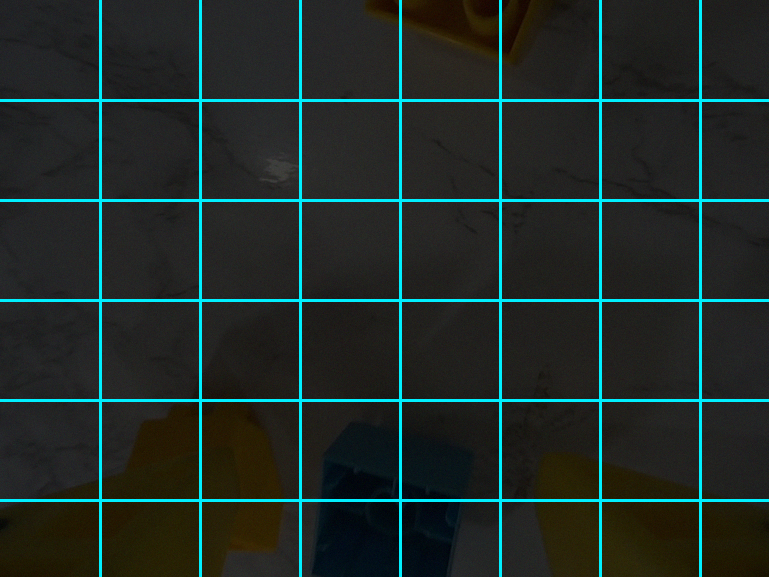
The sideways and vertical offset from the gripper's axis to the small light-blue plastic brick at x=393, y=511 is 0.1 inches to the right and 0.9 inches down.
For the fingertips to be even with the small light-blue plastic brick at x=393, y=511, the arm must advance 0.4 inches.
